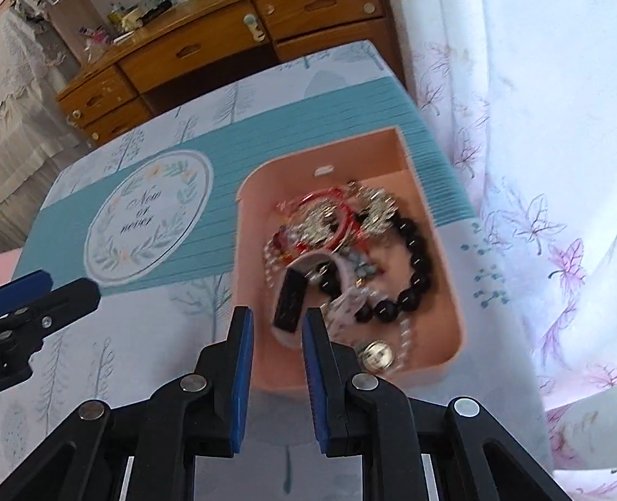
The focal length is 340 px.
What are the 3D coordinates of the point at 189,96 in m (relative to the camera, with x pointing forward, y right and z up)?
(0.987, -0.393, 0.517)

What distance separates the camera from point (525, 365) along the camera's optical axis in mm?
168

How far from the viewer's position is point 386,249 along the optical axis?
242mm

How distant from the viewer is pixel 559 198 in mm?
279

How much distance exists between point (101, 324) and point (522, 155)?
0.477 meters

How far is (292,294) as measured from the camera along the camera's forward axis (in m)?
0.225

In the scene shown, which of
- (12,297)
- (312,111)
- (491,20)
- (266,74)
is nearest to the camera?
(12,297)

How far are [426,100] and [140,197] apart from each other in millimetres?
624

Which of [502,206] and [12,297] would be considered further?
[502,206]

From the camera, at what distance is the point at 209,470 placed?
18.8 cm

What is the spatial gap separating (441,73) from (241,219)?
591 millimetres

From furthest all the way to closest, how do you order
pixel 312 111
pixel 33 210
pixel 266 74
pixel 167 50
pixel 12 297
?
pixel 33 210
pixel 167 50
pixel 266 74
pixel 312 111
pixel 12 297

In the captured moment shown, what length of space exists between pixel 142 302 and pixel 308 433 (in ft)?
0.660

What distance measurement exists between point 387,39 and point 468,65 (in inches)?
21.12

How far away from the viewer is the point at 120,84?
35.61 inches

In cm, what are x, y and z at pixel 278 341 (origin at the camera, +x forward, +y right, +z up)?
(22.4, -2.0, -6.3)

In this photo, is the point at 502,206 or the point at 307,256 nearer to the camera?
the point at 307,256

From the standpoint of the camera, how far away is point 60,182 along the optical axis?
0.544 m

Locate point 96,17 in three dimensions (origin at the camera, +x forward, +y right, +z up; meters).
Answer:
(1.039, -0.963, 1.094)

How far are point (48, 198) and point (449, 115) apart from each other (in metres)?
0.879

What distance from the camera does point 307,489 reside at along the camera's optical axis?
0.168 meters

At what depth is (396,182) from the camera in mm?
273
